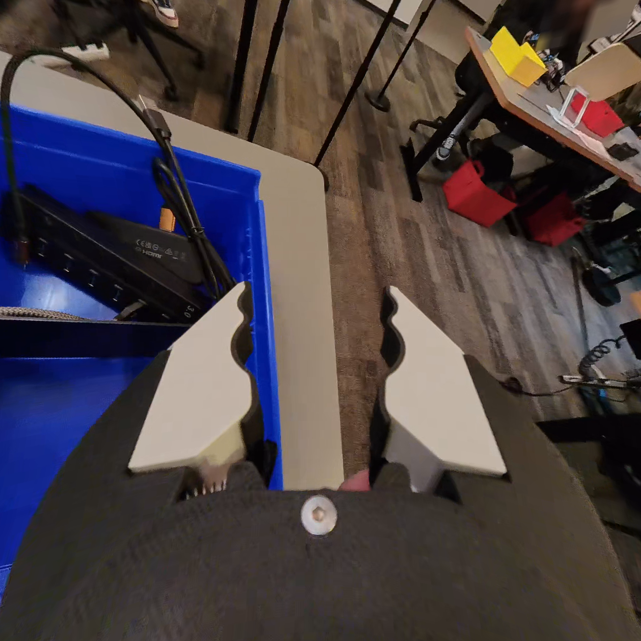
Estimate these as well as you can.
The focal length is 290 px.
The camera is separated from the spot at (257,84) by 1.84m.
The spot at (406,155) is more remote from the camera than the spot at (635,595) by 0.82m.
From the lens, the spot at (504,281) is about 2.08m away.
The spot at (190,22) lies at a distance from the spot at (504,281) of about 2.68m.
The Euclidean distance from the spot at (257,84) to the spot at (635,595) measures 3.41m.
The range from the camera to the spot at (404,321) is 0.11m.
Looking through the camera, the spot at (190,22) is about 1.80m away.
